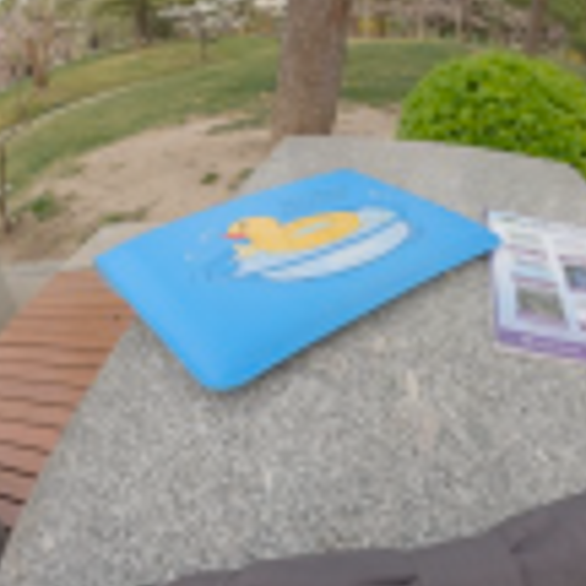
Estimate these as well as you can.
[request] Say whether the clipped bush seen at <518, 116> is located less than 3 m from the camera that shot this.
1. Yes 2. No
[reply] 1.
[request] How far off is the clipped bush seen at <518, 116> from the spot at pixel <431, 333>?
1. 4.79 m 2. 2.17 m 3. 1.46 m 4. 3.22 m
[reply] 3.
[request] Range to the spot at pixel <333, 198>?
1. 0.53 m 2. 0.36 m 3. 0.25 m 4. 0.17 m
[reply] 1.
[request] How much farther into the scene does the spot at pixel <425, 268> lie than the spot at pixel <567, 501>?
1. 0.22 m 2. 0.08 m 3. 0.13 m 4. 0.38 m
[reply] 1.
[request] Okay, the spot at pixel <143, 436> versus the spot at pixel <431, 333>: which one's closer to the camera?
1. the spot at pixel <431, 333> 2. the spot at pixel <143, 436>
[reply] 2.
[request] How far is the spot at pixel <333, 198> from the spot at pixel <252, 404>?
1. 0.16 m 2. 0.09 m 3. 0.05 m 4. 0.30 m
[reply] 4.
